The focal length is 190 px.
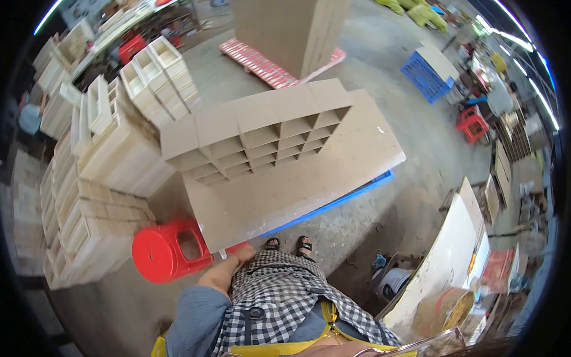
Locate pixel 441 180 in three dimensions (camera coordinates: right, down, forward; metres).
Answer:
(1.632, 0.031, 1.419)

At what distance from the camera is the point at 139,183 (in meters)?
1.003

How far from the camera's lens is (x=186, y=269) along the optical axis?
78.4cm

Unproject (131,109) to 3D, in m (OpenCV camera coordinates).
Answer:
(-0.922, -0.408, 0.759)

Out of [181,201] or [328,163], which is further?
[181,201]

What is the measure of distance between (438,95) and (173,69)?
2676 mm

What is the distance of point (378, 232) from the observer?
4.324ft

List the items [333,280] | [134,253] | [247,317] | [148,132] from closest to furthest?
[247,317], [134,253], [148,132], [333,280]

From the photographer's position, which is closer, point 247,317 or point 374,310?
point 247,317

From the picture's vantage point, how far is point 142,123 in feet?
2.799

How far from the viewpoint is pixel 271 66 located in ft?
4.453

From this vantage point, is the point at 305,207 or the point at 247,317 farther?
the point at 305,207

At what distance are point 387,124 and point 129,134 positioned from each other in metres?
1.458

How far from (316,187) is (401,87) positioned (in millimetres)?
1643

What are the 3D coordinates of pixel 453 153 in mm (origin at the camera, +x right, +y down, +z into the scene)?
(1960, -275, 1470)

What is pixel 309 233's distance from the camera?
49.40 inches

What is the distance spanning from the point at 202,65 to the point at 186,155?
1.824 m

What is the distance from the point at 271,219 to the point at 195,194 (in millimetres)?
382

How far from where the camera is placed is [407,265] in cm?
116.2

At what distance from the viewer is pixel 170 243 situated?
0.762m

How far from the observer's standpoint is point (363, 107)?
3.337 ft

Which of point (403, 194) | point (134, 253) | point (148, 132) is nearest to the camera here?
point (134, 253)

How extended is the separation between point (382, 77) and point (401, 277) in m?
1.859
